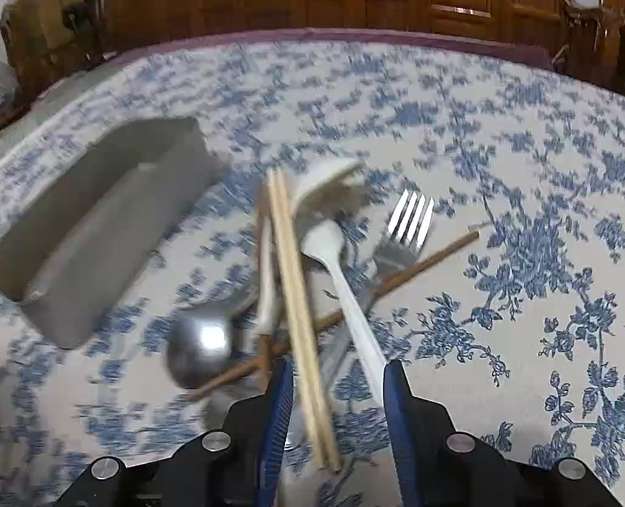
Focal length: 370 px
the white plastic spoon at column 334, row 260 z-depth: 21.9 centimeters
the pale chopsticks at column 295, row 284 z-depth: 20.3 centimeters
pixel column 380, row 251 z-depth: 23.9 centimeters
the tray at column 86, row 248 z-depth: 20.5 centimeters
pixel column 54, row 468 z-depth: 15.4 centimeters
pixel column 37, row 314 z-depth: 18.4 centimeters
